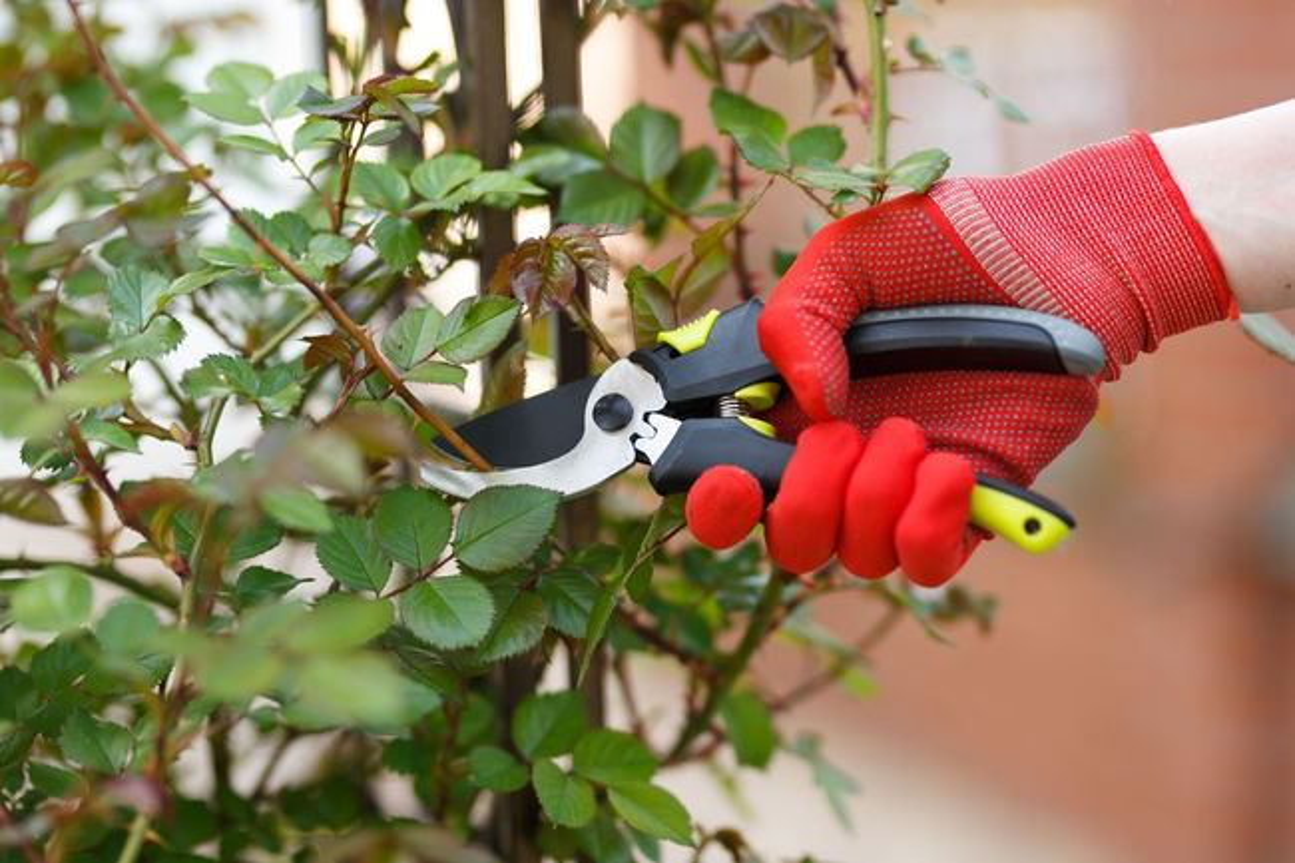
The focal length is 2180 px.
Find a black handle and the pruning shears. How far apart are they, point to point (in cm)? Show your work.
Black handle: pixel (885, 347), depth ≈ 64.4 cm
Pruning shears: pixel (740, 383), depth ≈ 64.9 cm
Offset in the image plane ≈ 4.4 cm
Depth offset = 64.9 - 64.4 = 0.5 cm
Straight-line distance = √(offset in the image plane² + depth offset²) = √(4.4² + 0.5²) = 4.4 cm
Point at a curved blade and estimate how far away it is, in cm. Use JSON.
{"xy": [580, 455], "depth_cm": 65.6}
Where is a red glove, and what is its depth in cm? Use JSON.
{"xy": [957, 417], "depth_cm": 65.3}
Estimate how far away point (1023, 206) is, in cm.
65.6
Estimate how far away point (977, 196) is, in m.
0.651
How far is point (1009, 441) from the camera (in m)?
0.646
